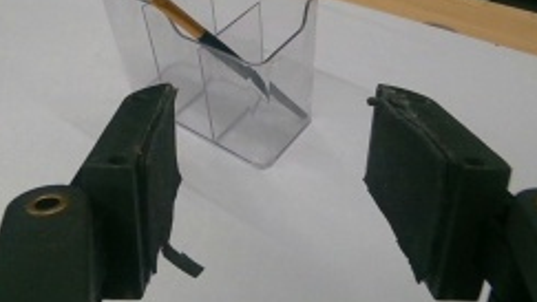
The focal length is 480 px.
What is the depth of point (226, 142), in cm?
31.3
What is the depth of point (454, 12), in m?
0.451
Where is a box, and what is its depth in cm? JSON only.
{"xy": [244, 87], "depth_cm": 26.4}
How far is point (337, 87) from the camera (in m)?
0.357
